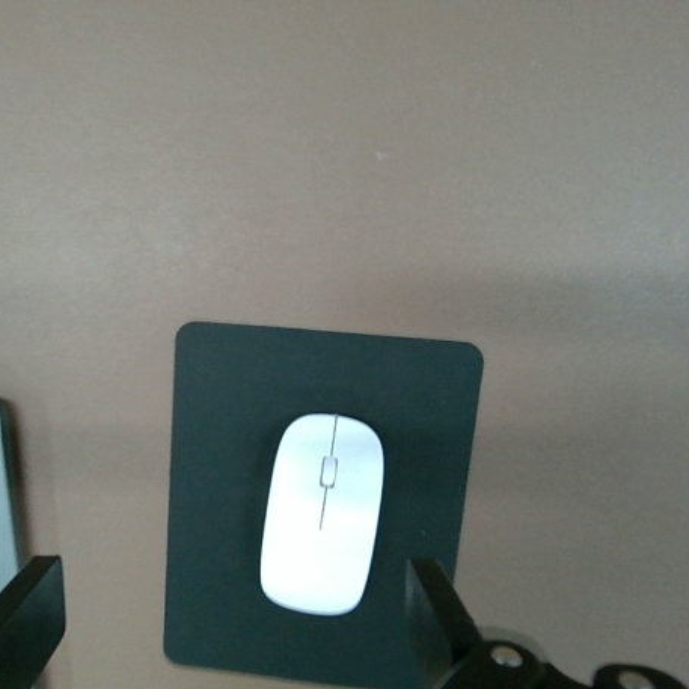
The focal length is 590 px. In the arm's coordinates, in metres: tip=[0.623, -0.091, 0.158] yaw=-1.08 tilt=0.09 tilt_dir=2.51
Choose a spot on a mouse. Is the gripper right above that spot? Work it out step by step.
Mouse: at (329, 463)
Where the gripper would land: (274, 453)
Error right in the image ≈ 0.029 m
Error up in the image ≈ -0.004 m
Image right, in the arm's axes = (cos(yaw), sin(yaw)) = (cos(-1.08), sin(-1.08)) = (0.471, -0.882)
Image up, in the arm's axes = (-sin(yaw), cos(yaw)) = (0.882, 0.471)
Move = error right × image right + error up × image up = 0.029 × (0.471, -0.882) + (-0.004) × (0.882, 0.471) = (0.010, -0.027) m
New position = tip + move = (0.623, -0.091) + (0.010, -0.027) = (0.633, -0.118) m
Distance to move = √(0.010² + (-0.027)²) = 0.029 m
Lined up (within 0.02 m)? 0.029 ≥ 0.02, so no
